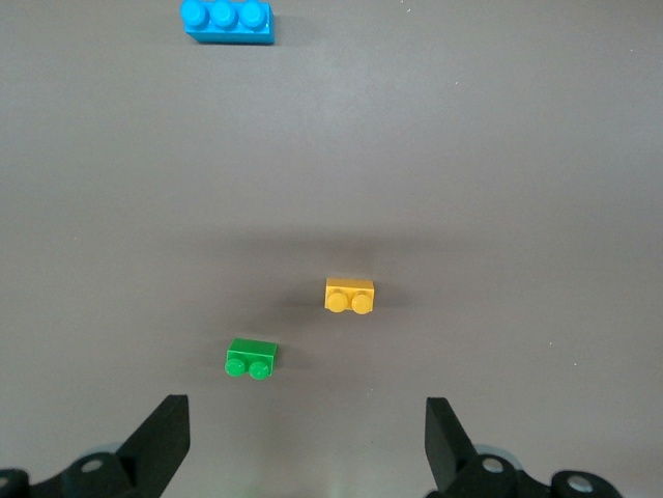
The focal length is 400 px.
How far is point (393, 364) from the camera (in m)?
0.586
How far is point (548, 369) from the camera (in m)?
0.589
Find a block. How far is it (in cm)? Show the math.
Pixel: (222, 21)
Opposite edges: (183, 22), (272, 22)
Span in pixels = 272 - 183 = 89 px
Real span ≈ 9.7 cm
Depth = focal length · real span / span in pixels = 400 · 9.7 / 89 = 43.6 cm
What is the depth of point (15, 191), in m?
0.520
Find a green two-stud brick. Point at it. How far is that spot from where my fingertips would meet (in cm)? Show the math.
Where the fingertips would meet: at (309, 405), depth ≈ 16.4 cm
Green two-stud brick: at (254, 357), depth ≈ 53.7 cm
Ahead = object depth - fingertip depth = 53.7 - 16.4 = 37.3 cm
Right of the fingertips ≈ -9.7 cm
Down from the fingertips ≈ 7.6 cm
Total distance = √(ahead² + right² + down²) = √(37.3² + (-9.7)² + 7.6²) = 39.3 cm
